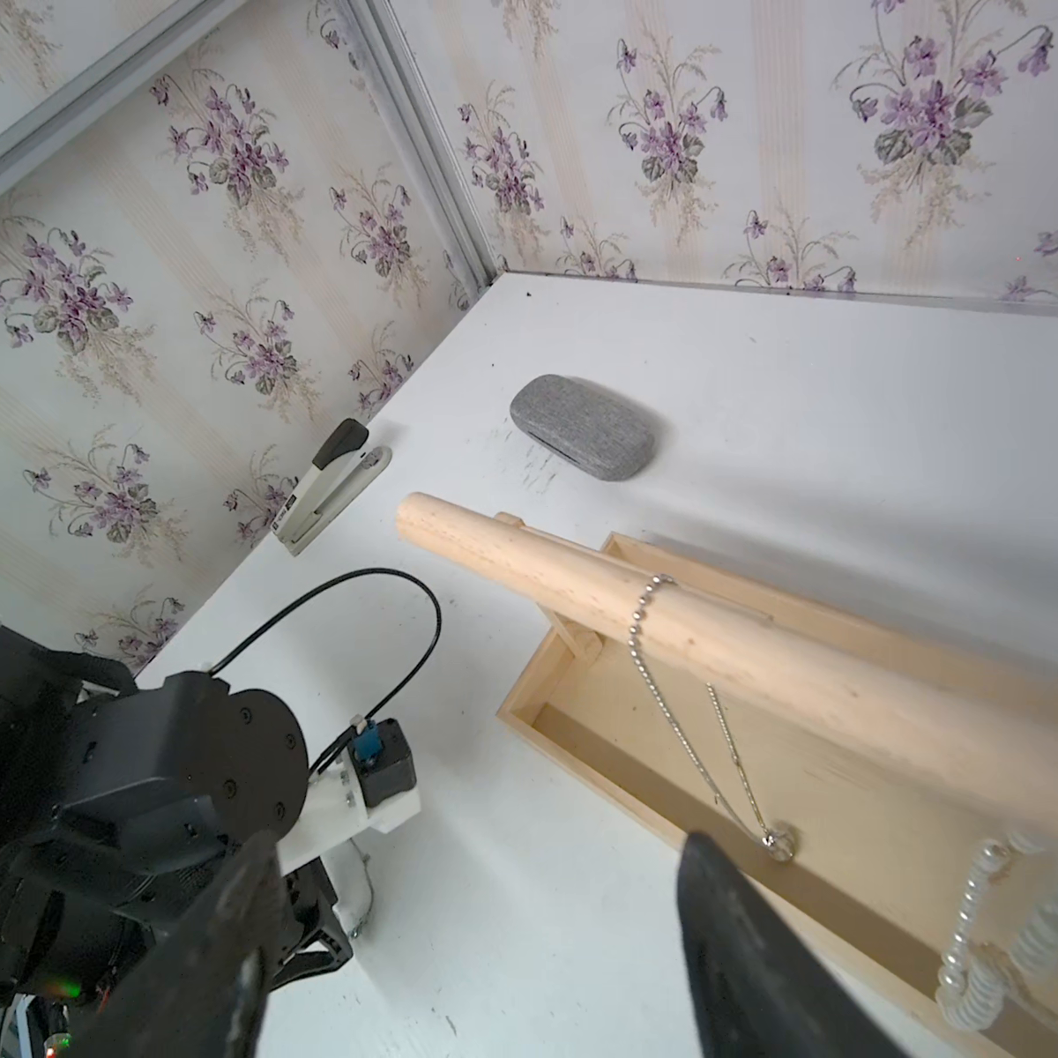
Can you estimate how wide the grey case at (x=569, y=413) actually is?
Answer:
2.7 in
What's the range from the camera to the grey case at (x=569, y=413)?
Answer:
21.0 in
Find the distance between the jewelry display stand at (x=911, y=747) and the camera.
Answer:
4.4 in
